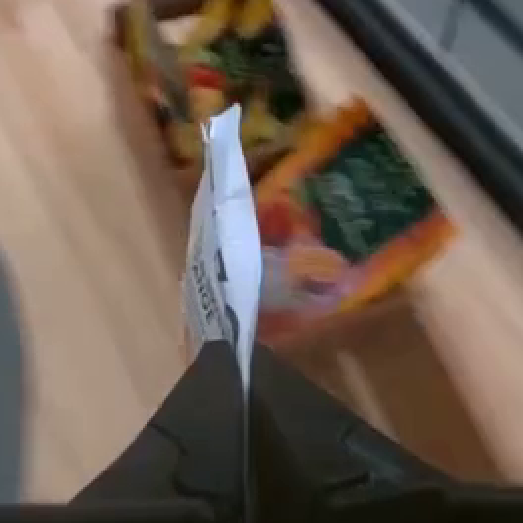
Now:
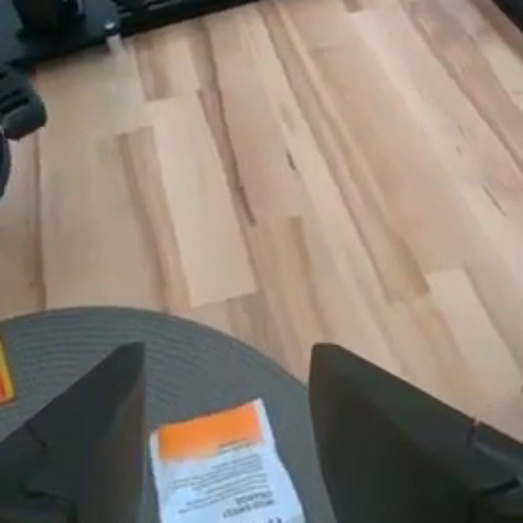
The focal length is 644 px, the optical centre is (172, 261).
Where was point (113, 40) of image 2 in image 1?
out of view
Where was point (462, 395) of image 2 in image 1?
[47, 111]
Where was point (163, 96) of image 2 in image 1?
out of view
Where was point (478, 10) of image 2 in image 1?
out of view
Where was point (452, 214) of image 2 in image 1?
out of view
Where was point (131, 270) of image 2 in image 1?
out of view
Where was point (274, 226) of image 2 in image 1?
out of view
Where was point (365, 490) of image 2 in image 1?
on the gripper
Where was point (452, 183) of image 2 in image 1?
out of view
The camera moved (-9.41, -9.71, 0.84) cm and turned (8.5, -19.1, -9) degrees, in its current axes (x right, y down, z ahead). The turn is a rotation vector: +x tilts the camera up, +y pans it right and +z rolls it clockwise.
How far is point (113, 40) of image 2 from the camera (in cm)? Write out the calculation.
In image 1: out of view, so can't triangulate
Depth ≈ 58.9 cm
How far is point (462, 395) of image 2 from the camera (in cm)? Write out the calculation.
In image 1: (47, 111)
Lens distortion: small
Without the rotation = (47, 111) rotated by (-8.5, 19.1, 9) degrees = (281, 209)
Shift in y = 209 − 395 = -186 px
Pixels from centre = 209 − 261 = -52 px
Depth = (focal length × move down − pixels from centre × move ahead) / shift = (644 × (-9.71) − (-52) × 0.84) / (-186) = (-6253.24 − (-43.68)) / (-186) = -6209.56 / (-186) = 33.4 cm
